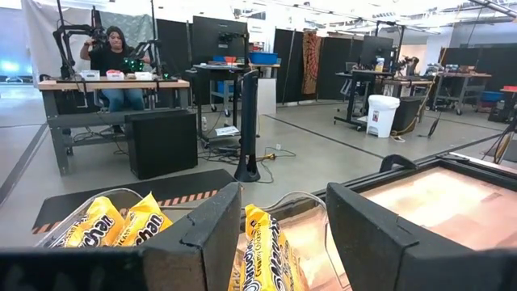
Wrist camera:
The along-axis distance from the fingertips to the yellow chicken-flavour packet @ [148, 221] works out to 121 millimetres.
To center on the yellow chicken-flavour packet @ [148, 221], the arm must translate left.
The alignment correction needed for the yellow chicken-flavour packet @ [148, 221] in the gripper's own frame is 122 millimetres to the left and 102 millimetres down.
